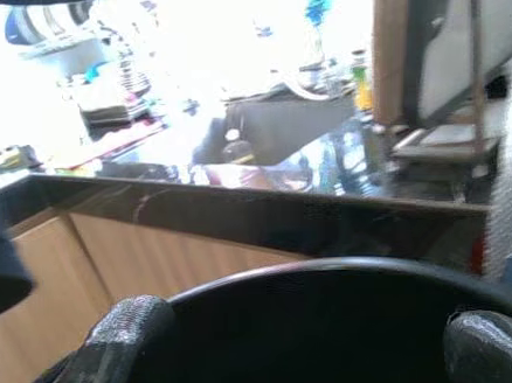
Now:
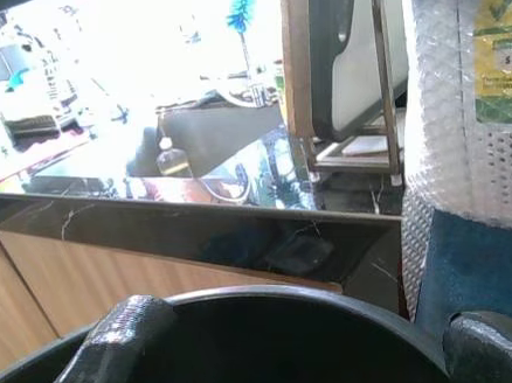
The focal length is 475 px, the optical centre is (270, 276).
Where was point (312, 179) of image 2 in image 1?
[389, 168]
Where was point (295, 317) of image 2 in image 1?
[397, 288]
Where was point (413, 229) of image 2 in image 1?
[503, 216]
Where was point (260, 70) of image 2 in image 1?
[334, 62]
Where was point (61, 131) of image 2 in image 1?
[133, 121]
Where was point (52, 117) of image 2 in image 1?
[125, 108]
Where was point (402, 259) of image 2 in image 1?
[484, 250]
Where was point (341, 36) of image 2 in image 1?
[435, 21]
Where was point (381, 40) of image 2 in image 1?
[476, 24]
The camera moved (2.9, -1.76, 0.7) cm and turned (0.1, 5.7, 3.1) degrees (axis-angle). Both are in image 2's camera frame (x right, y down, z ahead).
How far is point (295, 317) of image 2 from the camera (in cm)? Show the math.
In image 1: (397, 288)
Lens distortion: small
Corrected for the turn = (397, 288) rotated by (-0.1, -5.7, -3.1) degrees = (348, 283)
Disparity in x = 348 - 295 = 53 px
Pixels from centre = 348 - 270 = 78 px
Depth = (focal length * move right - pixels from centre * move ahead) / disparity = (475 * 2.9 - 78 * 0.7) / 53 = (1377.5 - 54.6) / 53 = 1322.9 / 53 = 25.0 cm
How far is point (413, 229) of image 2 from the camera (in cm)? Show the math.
In image 1: (503, 216)
Lens distortion: small
Corrected for the turn = (503, 216) rotated by (-0.1, -5.7, -3.1) degrees = (444, 209)
Disparity in x = 444 - 413 = 31 px
Pixels from centre = 444 - 270 = 174 px
Depth = (focal length * move right - pixels from centre * move ahead) / disparity = (475 * 2.9 - 174 * 0.7) / 31 = (1377.5 - 121.8) / 31 = 1255.7 / 31 = 40.5 cm
